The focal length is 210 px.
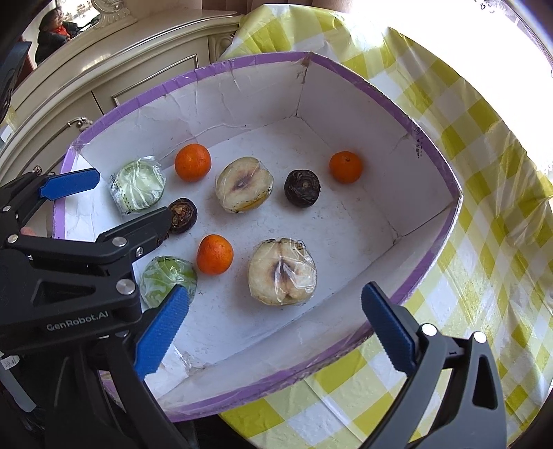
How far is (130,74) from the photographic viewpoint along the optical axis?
264mm

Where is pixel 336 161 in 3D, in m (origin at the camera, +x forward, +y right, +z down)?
(0.242, 0.073, -0.080)

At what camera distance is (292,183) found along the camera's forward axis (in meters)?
0.226

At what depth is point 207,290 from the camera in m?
0.205

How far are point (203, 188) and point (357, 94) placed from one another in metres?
0.215

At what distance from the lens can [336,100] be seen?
224mm

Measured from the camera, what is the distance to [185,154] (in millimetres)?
216

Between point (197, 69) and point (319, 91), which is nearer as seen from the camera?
point (197, 69)

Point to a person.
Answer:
[52, 31]

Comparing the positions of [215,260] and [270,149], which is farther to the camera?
[270,149]

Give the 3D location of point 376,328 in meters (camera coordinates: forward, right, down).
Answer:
(0.085, 0.048, 0.048)

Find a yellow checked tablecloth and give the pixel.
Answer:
(484, 241)

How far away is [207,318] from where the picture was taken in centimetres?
19.4

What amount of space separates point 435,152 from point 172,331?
24.5 cm

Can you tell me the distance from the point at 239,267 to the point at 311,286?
7.7 centimetres

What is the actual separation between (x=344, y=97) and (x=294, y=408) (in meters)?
0.356

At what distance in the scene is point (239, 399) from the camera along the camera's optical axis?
77 millimetres

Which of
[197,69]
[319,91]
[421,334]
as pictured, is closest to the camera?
[421,334]

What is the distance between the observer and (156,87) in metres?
0.154
